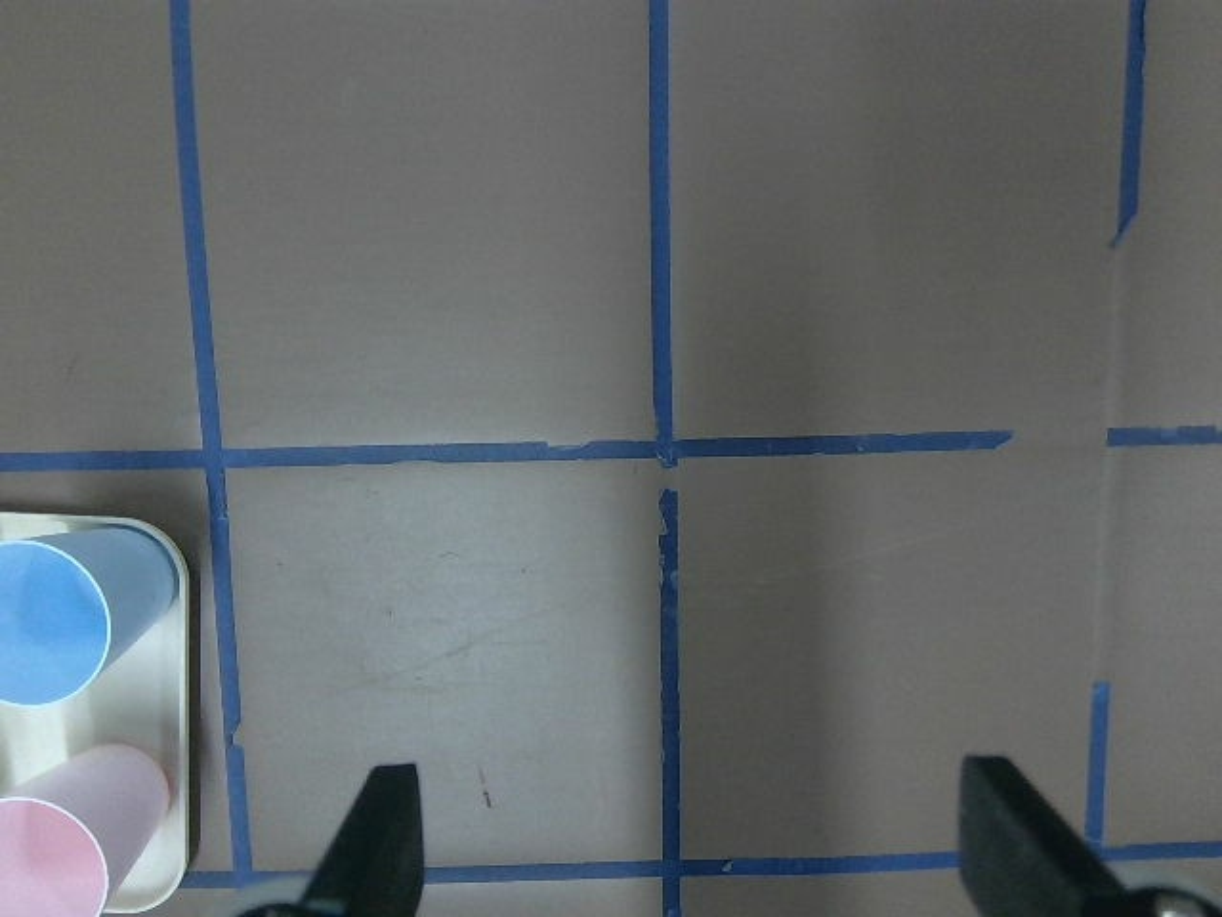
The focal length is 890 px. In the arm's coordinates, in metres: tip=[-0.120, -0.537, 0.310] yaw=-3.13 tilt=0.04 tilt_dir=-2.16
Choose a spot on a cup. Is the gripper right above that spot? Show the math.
Cup: pixel (125, 591)
Where the gripper would land: (630, 523)
Gap right in the picture: about -0.237 m
Gap up in the picture: about -0.017 m
Picture right, in the arm's axes = (cos(yaw), sin(yaw)) = (cos(-3.13), sin(-3.13)) = (-1.000, -0.012)
Picture up, in the arm's axes = (-sin(yaw), cos(yaw)) = (0.012, -1.000)
Move = gap right * picture right + gap up * picture up = -0.237 * (-1.000, -0.012) + (-0.017) * (0.012, -1.000) = (0.237, 0.020) m
New position = tip + move = (-0.120, -0.537) + (0.237, 0.020) = (0.117, -0.517) m
Length of the move = sqrt(0.237^2 + 0.020^2) = 0.238 m
Lined up (within 0.02 m)? 0.238 >= 0.02, so no
